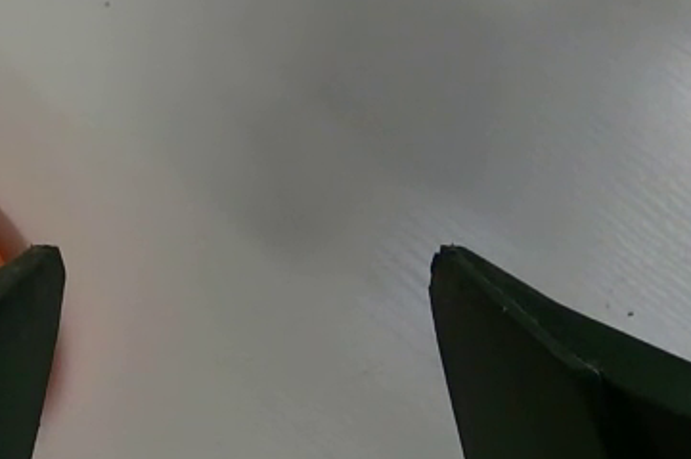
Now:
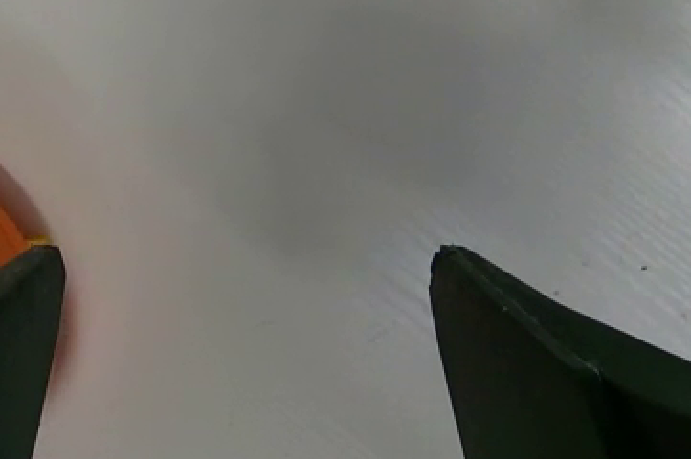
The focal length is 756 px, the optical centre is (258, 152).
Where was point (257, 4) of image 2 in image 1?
[238, 41]
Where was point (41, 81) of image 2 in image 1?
[24, 112]
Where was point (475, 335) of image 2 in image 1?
on the gripper
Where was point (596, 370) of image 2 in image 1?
on the gripper
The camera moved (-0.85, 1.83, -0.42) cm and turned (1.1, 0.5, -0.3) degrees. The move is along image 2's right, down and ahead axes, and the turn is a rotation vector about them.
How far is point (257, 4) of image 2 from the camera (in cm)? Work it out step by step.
In image 1: (238, 41)
Lens distortion: small
Corrected for the turn = (238, 41) rotated by (-1.1, -0.5, 0.3) degrees = (232, 56)
Disparity in y = 56 - 4 = 52 px
Pixels from centre = 56 - 152 = -96 px
Depth = (focal length * move down - pixels from centre * move ahead) / disparity = (756 * 1.83 - (-96) * (-0.42)) / 52 = (1383.48 - 40.32) / 52 = 1343.16 / 52 = 25.8 cm
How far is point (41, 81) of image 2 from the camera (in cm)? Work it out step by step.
In image 1: (24, 112)
Lens distortion: small
Corrected for the turn = (24, 112) rotated by (-1.1, -0.5, 0.3) degrees = (17, 125)
Disparity in y = 125 - 81 = 44 px
Pixels from centre = 125 - 152 = -27 px
Depth = (focal length * move down - pixels from centre * move ahead) / disparity = (756 * 1.83 - (-27) * (-0.42)) / 44 = (1383.48 - 11.34) / 44 = 1372.14 / 44 = 31.2 cm
